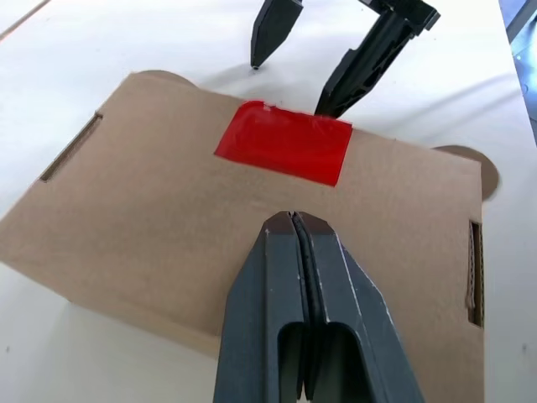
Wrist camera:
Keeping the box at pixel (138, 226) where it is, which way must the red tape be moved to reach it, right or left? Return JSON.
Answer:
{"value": "left"}
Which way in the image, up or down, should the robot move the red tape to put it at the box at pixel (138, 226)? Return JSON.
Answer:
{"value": "down"}
